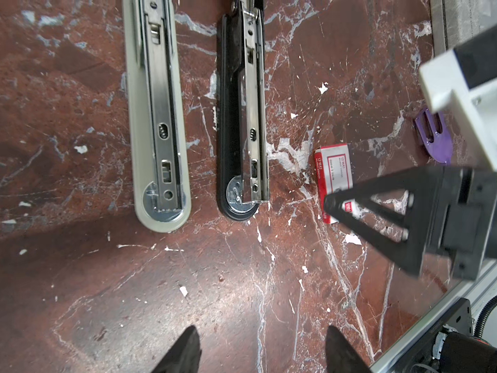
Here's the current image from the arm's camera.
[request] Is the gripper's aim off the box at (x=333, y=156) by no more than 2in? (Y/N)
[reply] N
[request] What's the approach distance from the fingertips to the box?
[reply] 6.8in
